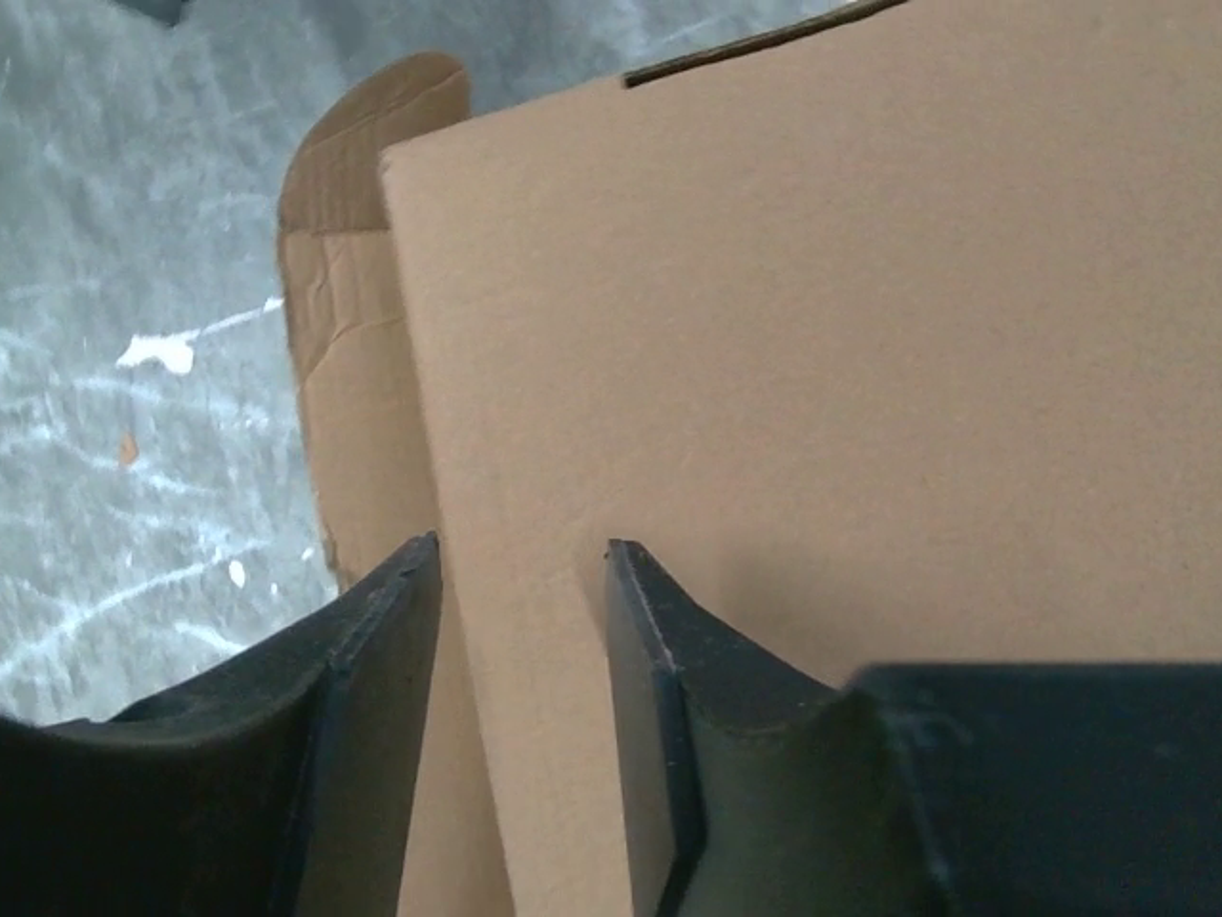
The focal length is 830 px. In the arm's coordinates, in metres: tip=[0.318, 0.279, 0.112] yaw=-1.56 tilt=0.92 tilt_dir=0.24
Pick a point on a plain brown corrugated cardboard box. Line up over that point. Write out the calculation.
Plain brown corrugated cardboard box: pixel (881, 295)
Where the gripper would land: (576, 541)
Error right in the image: about 0.064 m
Error up in the image: about 0.051 m
Image right, in the arm's axes = (cos(yaw), sin(yaw)) = (cos(-1.56), sin(-1.56)) = (0.011, -1.000)
Image up, in the arm's axes = (-sin(yaw), cos(yaw)) = (1.000, 0.011)
Move = error right * image right + error up * image up = 0.064 * (0.011, -1.000) + 0.051 * (1.000, 0.011) = (0.052, -0.063) m
Target = tip + move = (0.318, 0.279) + (0.052, -0.063) = (0.370, 0.216) m
Length of the move = sqrt(0.052^2 + (-0.063)^2) = 0.082 m
Already lined up (within 0.02 m)? 0.082 >= 0.02, so no
